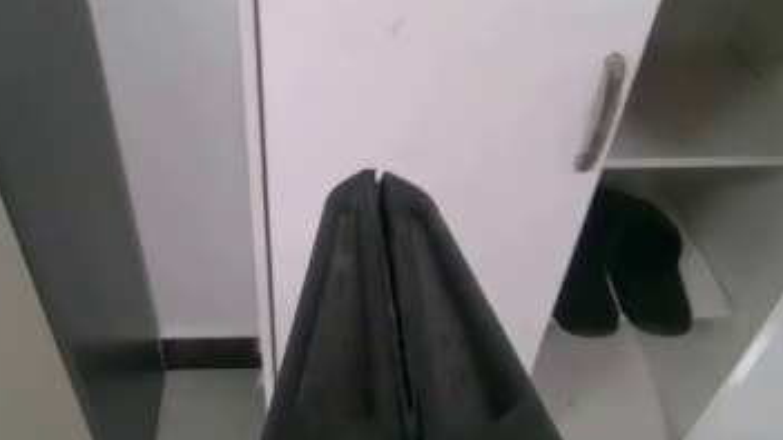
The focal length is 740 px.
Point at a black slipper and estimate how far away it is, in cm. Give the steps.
Pixel: (645, 278)
Endpoints: (610, 267), (679, 258)
Span in pixels = √((679 - 610)² + (267 - 258)²) = 70 px
Physical span ≈ 7.8 cm
Depth = focal length · physical span / span in pixels = 740 · 7.8 / 70 = 82.5 cm
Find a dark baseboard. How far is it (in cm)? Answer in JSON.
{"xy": [190, 354], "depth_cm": 114.6}
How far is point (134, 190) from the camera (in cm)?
92.0
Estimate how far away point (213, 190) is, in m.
0.922
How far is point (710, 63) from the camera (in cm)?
74.7
